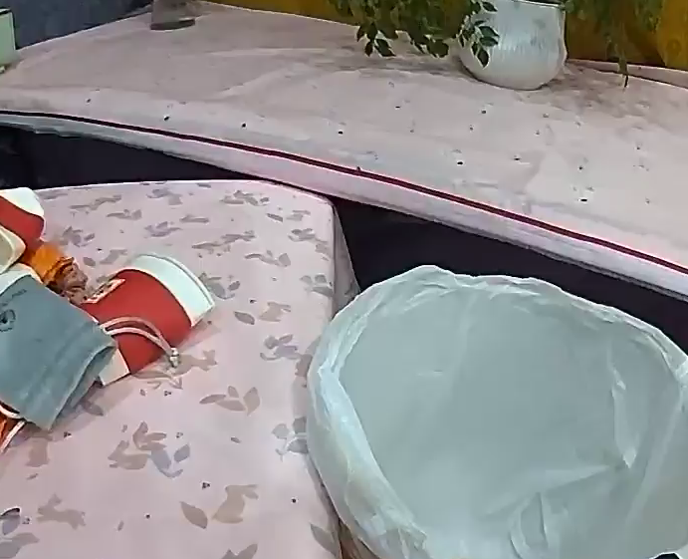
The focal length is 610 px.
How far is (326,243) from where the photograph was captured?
50.7 centimetres

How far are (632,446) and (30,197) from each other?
1.608 ft

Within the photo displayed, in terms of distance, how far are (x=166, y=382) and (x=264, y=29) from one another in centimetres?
97.0

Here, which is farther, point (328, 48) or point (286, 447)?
point (328, 48)

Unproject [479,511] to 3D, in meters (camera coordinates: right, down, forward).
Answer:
(0.115, 0.196, 0.491)

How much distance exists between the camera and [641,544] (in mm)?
337

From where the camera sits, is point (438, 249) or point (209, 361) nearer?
point (209, 361)

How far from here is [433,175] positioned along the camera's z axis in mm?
536

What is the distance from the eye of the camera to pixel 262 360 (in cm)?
36.8

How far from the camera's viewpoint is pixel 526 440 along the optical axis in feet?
1.520

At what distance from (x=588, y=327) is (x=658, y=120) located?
56.5 centimetres

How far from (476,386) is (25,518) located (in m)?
0.323

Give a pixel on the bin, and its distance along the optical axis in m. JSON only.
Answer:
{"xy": [527, 444], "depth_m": 0.464}

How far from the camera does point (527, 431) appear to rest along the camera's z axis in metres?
0.459

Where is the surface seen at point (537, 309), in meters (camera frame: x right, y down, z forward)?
(0.135, 0.019, 0.418)

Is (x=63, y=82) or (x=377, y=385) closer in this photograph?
(x=377, y=385)

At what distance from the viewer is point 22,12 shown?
3.631 feet

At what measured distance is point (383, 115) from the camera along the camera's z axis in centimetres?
69.0
